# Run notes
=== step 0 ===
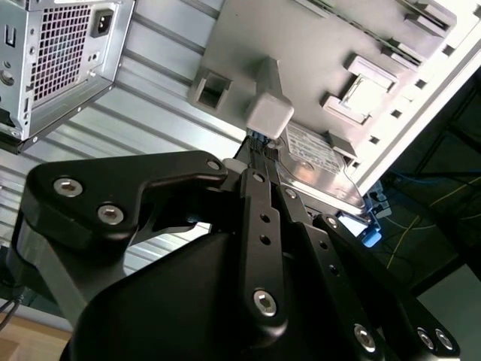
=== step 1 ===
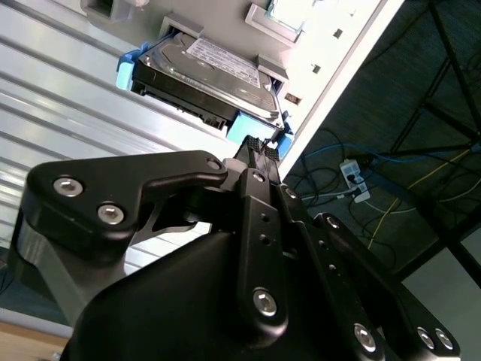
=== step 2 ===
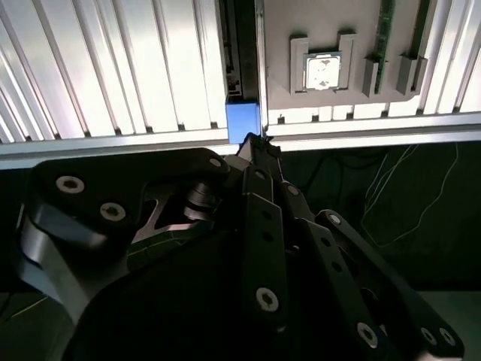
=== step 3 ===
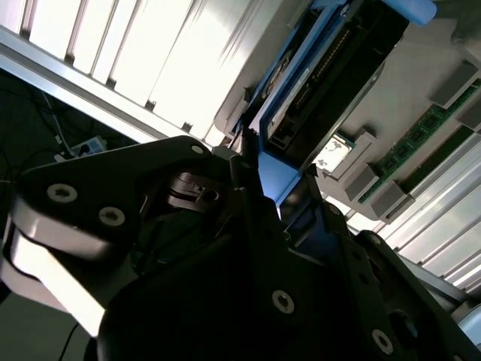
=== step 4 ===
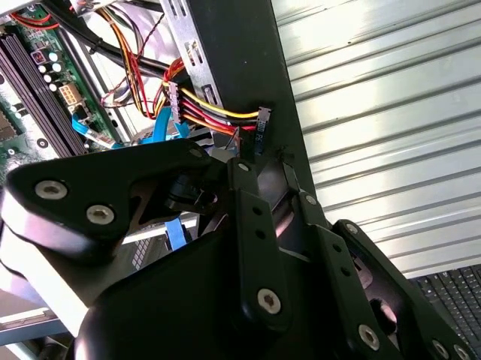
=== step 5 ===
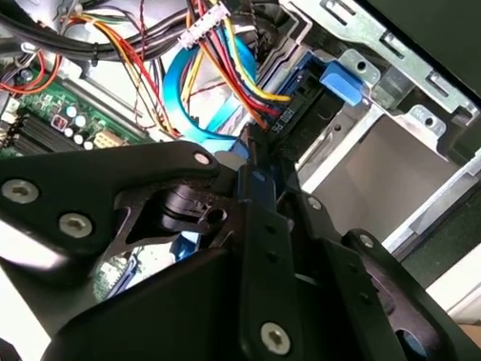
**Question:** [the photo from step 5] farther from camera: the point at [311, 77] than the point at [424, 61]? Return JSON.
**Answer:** {"answer": true}

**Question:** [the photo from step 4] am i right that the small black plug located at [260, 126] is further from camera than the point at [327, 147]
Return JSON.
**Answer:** {"answer": false}

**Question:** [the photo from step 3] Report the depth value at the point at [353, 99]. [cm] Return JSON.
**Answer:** {"answer_cm": 12.3}

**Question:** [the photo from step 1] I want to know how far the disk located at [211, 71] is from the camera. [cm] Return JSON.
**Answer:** {"answer_cm": 20.7}

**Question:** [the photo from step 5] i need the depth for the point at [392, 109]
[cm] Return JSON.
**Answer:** {"answer_cm": 15.4}

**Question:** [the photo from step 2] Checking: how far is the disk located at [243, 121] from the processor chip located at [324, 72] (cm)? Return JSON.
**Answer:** {"answer_cm": 15.9}

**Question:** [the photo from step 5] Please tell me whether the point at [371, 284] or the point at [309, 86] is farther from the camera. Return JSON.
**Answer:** {"answer": "point at [309, 86]"}

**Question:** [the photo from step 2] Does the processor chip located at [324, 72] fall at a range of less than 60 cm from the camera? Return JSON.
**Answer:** {"answer": true}

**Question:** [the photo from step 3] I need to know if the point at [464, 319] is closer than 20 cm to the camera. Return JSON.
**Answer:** {"answer": false}

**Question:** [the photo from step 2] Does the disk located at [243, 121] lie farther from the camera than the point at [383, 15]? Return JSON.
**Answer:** {"answer": false}

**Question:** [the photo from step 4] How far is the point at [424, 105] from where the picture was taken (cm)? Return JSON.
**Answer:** {"answer_cm": 32.8}

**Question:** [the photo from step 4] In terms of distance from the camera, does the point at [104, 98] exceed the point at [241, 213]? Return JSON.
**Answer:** {"answer": true}

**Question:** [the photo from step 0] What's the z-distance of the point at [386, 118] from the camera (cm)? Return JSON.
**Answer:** {"answer_cm": 35.6}

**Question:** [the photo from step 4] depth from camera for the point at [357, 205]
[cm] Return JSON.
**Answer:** {"answer_cm": 39.7}

